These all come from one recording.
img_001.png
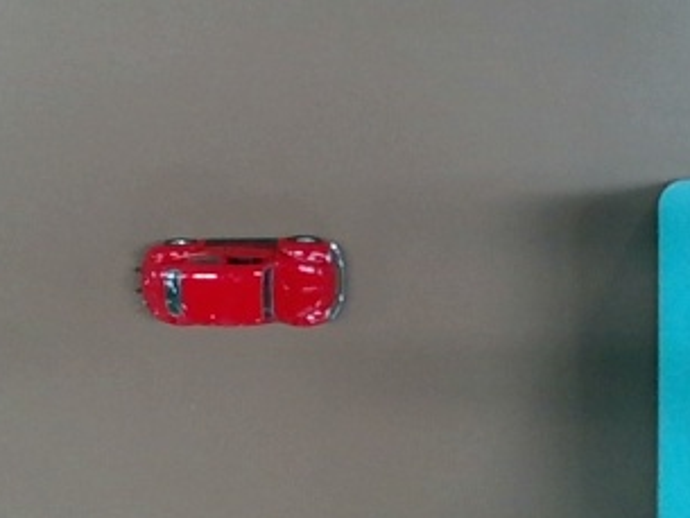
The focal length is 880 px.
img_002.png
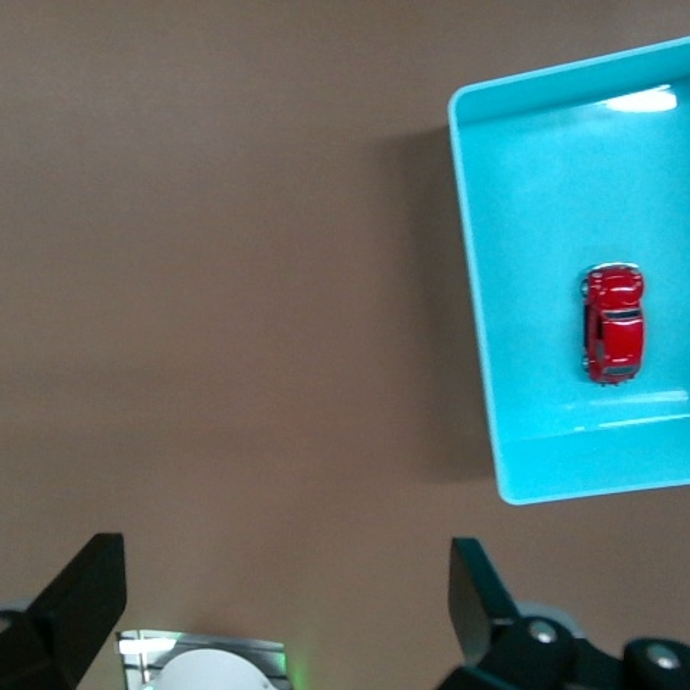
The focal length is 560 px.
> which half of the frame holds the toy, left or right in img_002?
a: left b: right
b
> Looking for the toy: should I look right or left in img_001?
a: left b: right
a
